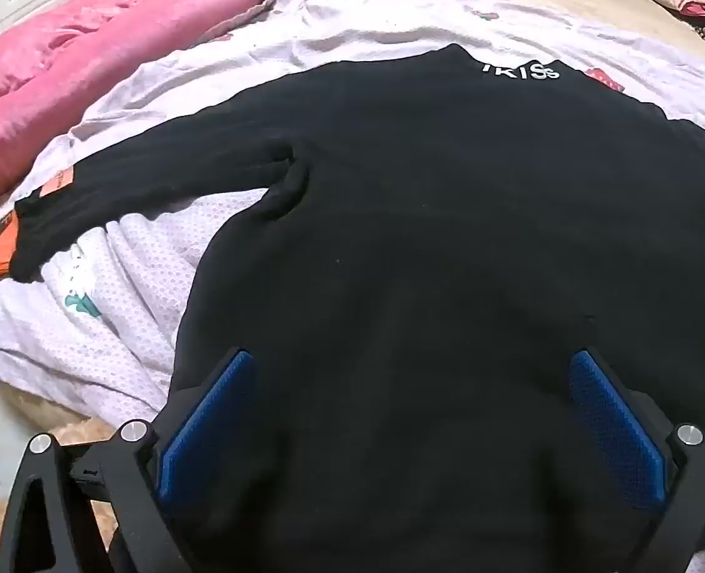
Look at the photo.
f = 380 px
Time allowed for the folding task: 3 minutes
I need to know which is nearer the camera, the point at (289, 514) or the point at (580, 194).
It's the point at (289, 514).

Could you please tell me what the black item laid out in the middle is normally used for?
Wearing on the upper body

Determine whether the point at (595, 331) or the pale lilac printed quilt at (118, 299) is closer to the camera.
The point at (595, 331), it seems.

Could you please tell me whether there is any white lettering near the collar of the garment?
Yes, there is white lettering near the collar.

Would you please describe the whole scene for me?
A black long-sleeved top is spread out on a pale lilac printed cloth, with shiny pink fabric at the upper left. Two black gripper fingers with blue pads reach in from the bottom corners.

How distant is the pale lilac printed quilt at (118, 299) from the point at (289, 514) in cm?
They're about 14.7 cm apart.

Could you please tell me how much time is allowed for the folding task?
The folding task is allowed 3 minutes.

